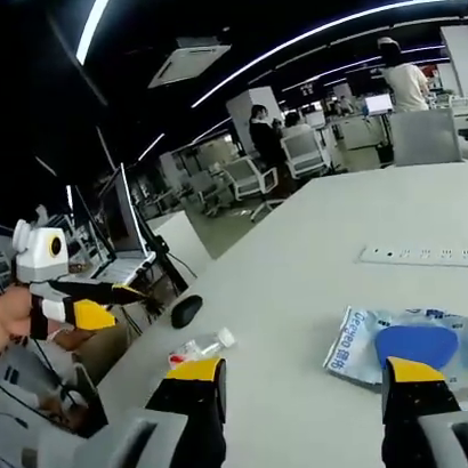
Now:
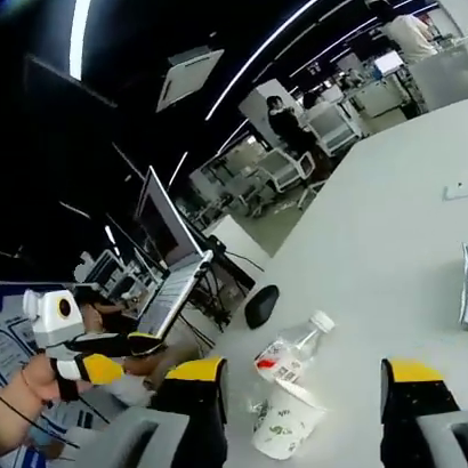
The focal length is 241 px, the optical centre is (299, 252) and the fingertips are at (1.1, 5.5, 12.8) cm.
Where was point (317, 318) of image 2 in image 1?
[222, 333]
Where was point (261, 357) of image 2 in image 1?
[174, 354]
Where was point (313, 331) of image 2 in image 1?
[216, 343]
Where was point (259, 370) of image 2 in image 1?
[171, 363]
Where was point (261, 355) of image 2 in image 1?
[175, 352]
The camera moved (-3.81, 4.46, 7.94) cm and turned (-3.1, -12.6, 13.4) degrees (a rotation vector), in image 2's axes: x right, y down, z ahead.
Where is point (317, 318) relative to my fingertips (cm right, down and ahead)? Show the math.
Match in image 1: (222, 333)
Lens distortion: too large to triangulate
Depth: about 30.4 cm
Right of the camera: about 2.4 cm
Down from the camera: about 8.6 cm
From the fingertips = (right, down, depth) - fingertips = (2.4, 8.6, 30.4) - (1.1, 5.5, 12.8) = (1.3, 3.1, 17.6) cm
Between the fingers? no
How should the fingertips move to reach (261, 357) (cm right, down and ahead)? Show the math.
Match in image 1: (174, 354)
Lens distortion: too large to triangulate
Depth: about 29.2 cm
Right of the camera: about -4.9 cm
Down from the camera: about 13.9 cm
From the fingertips = (right, down, depth) - fingertips = (-4.9, 13.9, 29.2) - (1.1, 5.5, 12.8) = (-6.0, 8.4, 16.4) cm
Between the fingers? no
